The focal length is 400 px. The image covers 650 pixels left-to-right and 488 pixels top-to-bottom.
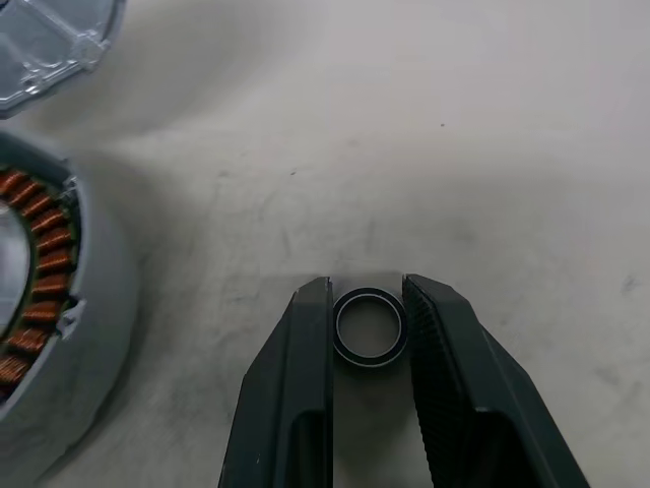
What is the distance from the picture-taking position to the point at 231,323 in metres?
0.10

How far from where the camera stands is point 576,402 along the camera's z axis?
88mm

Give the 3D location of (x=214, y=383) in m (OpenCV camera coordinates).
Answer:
(-0.025, 0.032, 0.092)

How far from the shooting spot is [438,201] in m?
0.11

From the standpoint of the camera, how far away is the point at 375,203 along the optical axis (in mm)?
114

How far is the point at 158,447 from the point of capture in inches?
3.39

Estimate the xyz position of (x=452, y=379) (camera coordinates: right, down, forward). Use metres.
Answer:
(0.021, 0.022, 0.063)

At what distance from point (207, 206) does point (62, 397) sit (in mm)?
59

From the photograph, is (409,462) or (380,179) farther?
(380,179)

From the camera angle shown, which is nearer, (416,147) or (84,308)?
(84,308)

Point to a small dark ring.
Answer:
(371, 359)

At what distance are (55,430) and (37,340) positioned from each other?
18 millimetres

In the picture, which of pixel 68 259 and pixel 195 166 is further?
pixel 195 166

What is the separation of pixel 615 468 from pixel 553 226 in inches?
2.27

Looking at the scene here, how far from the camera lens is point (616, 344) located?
9.3cm

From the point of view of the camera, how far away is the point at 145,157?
124 mm

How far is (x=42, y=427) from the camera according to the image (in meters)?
0.07

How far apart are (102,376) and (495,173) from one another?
11.4 centimetres
